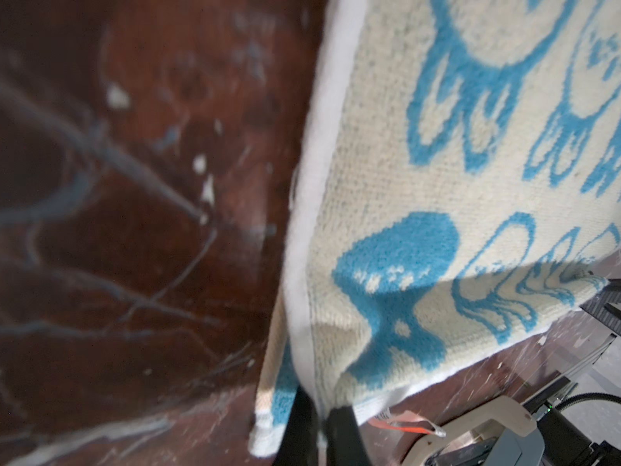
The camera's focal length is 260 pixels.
Point (377, 240) — depth? No need to be exact. Answer: About 8 centimeters
depth from camera for point (346, 189)
No need to be exact. Answer: About 7 centimeters
How far off is point (513, 401) from whoever took this picture? No need to be exact. Answer: About 27 centimeters
Measure point (556, 26) to point (387, 452), straight line. No need to be exact. Answer: About 24 centimeters
the depth at point (556, 26)? No need to be exact. Answer: About 7 centimeters
What is the depth value of point (538, 196)? No need to be exact. Answer: About 11 centimeters
What's the depth to point (115, 407)? No need to be exact. Answer: About 7 centimeters
